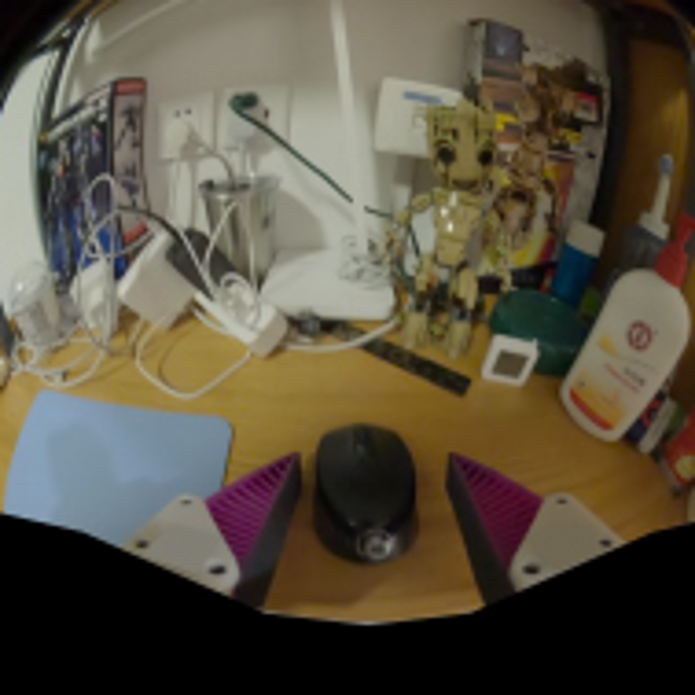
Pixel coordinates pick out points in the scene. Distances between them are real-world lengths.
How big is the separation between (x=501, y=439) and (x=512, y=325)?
0.12m

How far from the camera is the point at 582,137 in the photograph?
23.9cm

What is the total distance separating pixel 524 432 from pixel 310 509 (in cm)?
17.7

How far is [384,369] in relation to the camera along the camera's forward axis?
28.6 cm

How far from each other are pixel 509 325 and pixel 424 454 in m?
0.16

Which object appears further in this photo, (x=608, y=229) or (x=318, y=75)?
(x=608, y=229)

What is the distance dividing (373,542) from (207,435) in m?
0.14

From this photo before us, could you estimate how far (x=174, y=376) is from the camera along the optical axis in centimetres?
26.7

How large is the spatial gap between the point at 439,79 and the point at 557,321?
32.1cm

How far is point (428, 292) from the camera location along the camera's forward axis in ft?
0.95

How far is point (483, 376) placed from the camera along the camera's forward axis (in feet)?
0.92

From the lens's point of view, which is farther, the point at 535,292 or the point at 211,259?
the point at 535,292

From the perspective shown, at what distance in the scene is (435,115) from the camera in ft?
0.75

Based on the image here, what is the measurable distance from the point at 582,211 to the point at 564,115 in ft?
0.44

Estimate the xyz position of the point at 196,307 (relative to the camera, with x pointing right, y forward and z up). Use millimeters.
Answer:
(-173, 338, 44)

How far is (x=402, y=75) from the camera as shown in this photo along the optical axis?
0.890 feet

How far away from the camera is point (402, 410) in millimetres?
252

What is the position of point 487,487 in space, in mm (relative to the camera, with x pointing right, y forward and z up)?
(59, 120, -61)

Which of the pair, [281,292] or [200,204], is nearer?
[281,292]

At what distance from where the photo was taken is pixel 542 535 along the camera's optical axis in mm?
76

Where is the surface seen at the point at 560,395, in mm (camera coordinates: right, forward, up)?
(199, 252, -47)

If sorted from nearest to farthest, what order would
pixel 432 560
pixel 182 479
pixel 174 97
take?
pixel 432 560, pixel 182 479, pixel 174 97

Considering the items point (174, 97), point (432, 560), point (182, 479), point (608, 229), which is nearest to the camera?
point (432, 560)
